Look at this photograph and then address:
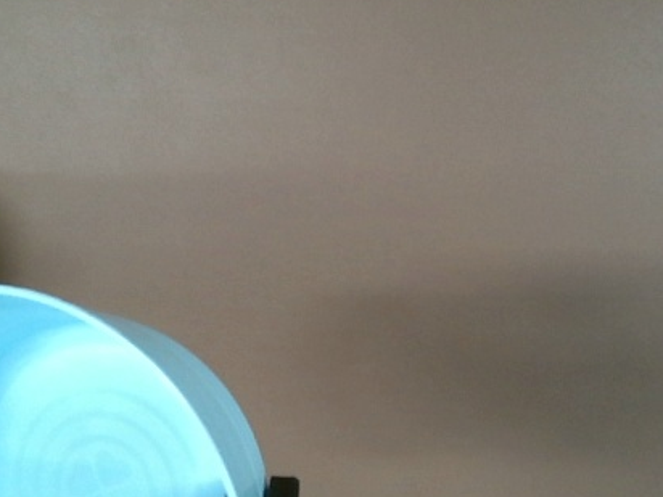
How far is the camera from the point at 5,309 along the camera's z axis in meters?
0.156

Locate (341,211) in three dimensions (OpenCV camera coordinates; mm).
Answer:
(7, -27, 469)

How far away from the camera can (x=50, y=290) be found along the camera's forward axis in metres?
0.493

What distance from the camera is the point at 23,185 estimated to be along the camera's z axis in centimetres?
48.2

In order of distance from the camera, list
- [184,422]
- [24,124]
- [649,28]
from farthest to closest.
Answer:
[24,124] → [649,28] → [184,422]

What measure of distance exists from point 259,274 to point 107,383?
307 millimetres

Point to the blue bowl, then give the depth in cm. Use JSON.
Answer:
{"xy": [15, 462], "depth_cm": 17.3}

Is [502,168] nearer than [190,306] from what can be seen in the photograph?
Yes

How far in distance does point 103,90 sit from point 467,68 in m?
0.267

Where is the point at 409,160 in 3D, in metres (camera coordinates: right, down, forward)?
(0.056, -0.064, 0.460)

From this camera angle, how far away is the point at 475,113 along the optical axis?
0.452m

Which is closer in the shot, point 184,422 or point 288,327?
point 184,422

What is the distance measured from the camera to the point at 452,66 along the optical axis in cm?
44.9

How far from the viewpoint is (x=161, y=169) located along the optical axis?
1.554 ft

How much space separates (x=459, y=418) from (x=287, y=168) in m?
0.237

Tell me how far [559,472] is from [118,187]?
0.412 metres

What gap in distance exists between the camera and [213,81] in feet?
1.514

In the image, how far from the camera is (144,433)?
6.84 inches
